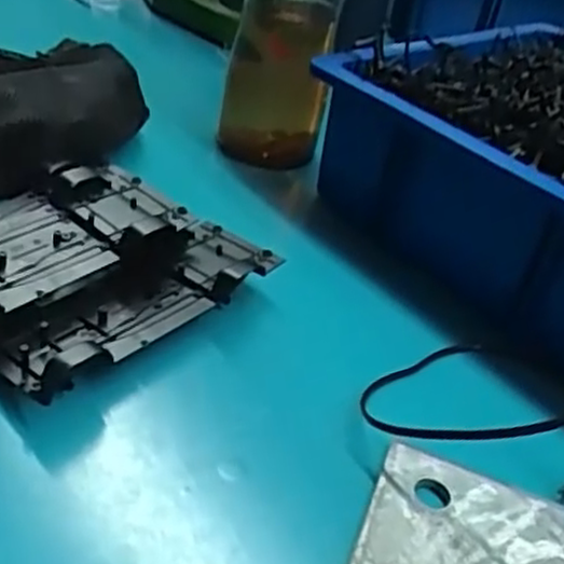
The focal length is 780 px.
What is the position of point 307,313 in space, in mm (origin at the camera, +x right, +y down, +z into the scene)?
(17, 21, 524)

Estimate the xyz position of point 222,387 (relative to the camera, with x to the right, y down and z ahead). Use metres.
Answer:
(-0.034, 0.061, 0.449)

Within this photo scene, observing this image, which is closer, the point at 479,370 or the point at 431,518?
the point at 431,518

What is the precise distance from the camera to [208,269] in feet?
1.65

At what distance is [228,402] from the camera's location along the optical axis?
1.438ft

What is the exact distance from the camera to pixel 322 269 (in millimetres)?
578

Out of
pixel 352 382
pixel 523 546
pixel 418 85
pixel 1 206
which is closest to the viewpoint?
pixel 523 546

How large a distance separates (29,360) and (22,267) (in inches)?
2.31

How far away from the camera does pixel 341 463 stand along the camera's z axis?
16.31 inches

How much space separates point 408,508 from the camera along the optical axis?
398mm

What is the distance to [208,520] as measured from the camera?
37.6cm

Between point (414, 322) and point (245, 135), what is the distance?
0.26 metres

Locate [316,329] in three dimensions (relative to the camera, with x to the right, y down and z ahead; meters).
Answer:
(0.022, 0.031, 0.509)

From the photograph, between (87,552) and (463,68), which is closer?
(87,552)

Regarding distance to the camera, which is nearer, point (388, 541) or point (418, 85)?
point (388, 541)

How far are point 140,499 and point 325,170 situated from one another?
34.3 centimetres

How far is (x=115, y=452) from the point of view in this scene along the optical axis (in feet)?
1.31

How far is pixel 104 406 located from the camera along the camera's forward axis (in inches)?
16.75

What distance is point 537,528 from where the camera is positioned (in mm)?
402

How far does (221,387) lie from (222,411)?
0.063 feet

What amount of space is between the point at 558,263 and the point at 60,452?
1.020ft

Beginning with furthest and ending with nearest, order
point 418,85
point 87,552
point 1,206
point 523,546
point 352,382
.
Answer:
point 418,85
point 1,206
point 352,382
point 523,546
point 87,552
